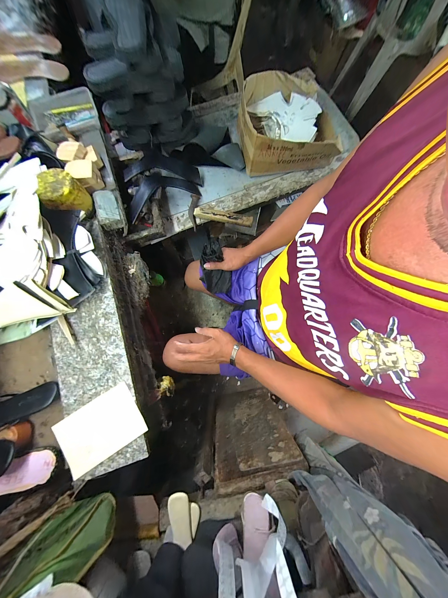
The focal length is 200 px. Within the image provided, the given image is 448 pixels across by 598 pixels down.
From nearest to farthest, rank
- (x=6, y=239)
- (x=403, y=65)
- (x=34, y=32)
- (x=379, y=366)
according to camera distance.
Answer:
(x=379, y=366) < (x=6, y=239) < (x=34, y=32) < (x=403, y=65)

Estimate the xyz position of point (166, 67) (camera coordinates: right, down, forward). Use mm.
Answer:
(-152, -611, 525)

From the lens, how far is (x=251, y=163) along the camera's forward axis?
0.691 m

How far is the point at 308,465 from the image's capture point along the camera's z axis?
515mm

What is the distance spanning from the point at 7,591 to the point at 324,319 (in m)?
0.572

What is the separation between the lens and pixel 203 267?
24.84 inches

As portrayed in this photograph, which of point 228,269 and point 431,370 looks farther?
point 228,269

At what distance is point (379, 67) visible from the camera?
1.078 meters

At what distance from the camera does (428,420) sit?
0.166m

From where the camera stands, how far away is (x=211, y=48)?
0.820 metres

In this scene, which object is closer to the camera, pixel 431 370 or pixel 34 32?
pixel 431 370

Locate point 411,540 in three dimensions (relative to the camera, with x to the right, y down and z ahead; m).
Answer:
(0.263, 0.338, 0.278)

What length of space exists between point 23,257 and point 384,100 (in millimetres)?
1748

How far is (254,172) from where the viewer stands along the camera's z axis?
0.721 m

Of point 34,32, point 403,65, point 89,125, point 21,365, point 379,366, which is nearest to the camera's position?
point 379,366

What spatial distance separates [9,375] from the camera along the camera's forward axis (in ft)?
1.476

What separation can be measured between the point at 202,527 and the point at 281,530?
0.809 feet

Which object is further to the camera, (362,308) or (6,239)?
(6,239)

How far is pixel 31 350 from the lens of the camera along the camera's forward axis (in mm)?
471

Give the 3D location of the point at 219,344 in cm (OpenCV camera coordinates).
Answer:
(-1.2, 11.3, 49.2)

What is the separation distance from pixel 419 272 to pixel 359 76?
1.945 metres

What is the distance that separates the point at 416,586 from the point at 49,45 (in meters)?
1.435

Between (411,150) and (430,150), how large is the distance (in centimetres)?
1.9
